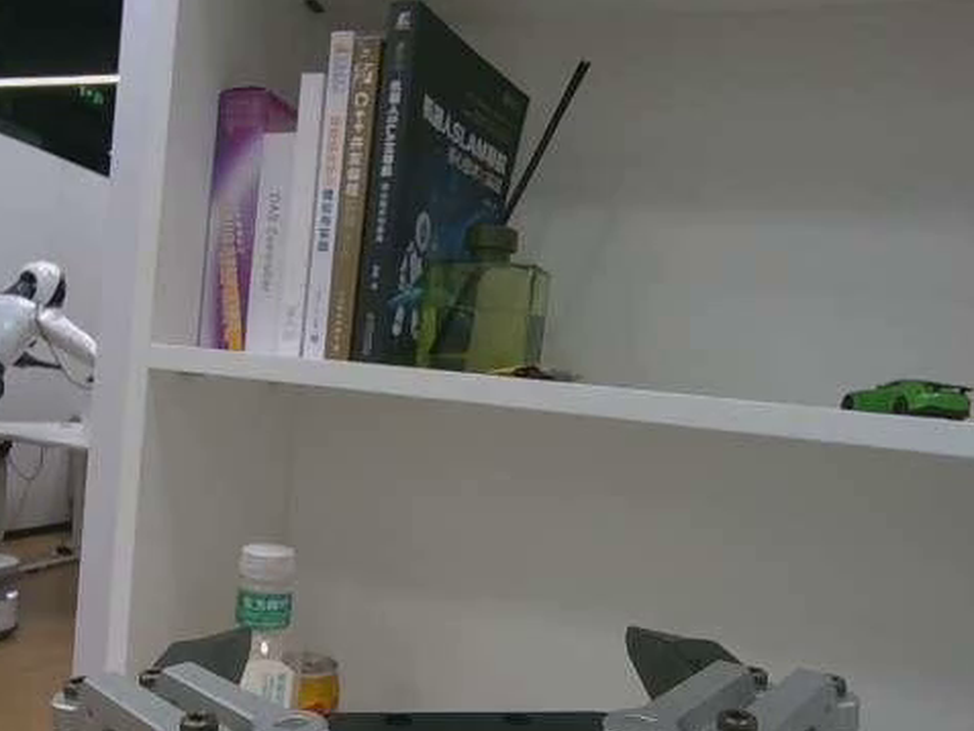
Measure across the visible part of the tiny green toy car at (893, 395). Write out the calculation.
Actual size ≈ 7.7 cm
Edge pixels: (847, 391), (973, 403)
Apparent size = √((973 - 847)² + (403 - 391)²) = 127 px
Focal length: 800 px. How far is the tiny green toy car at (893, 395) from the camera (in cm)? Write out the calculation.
Distance from the camera = focal length × actual size / apparent size = 800 × 7.7 / 127 = 48.5 cm
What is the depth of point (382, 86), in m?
0.572
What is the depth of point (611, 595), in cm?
71.4
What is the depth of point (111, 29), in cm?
631.9
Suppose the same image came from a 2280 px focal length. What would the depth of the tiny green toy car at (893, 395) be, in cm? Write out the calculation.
Distance from the camera = focal length × actual size / apparent size = 2280 × 7.7 / 127 = 138.2 cm
